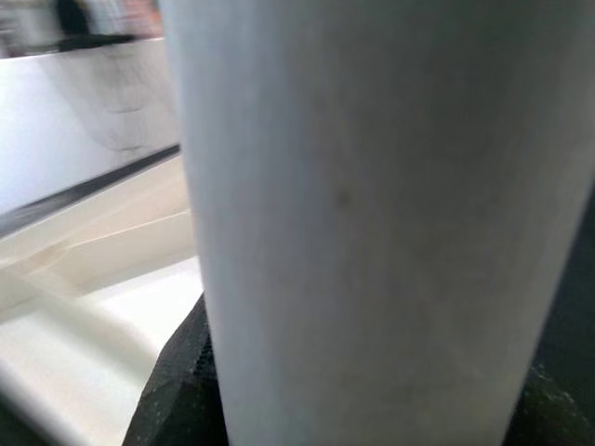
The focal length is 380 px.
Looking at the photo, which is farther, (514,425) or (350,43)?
(514,425)

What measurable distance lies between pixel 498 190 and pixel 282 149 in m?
0.027

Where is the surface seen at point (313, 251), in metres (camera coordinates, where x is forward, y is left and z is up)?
(0.050, -0.002, -0.004)

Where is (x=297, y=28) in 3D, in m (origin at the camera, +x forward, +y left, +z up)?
(0.042, 0.000, 0.021)

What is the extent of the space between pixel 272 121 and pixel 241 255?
2.0 cm

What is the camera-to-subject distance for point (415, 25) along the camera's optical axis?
0.039 metres

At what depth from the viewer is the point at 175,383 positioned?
61 mm

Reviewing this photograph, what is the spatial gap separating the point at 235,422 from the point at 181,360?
14 mm

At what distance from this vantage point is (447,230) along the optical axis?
4.8cm

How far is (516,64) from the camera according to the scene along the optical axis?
0.041 metres

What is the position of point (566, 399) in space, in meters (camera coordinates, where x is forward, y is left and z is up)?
(0.062, -0.044, -0.029)

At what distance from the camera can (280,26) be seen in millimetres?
42

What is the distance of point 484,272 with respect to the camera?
5.0cm

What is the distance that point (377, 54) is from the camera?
41mm

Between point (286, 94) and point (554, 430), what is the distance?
0.214 ft

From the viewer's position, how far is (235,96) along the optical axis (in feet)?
0.153

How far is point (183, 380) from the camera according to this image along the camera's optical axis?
6.1cm
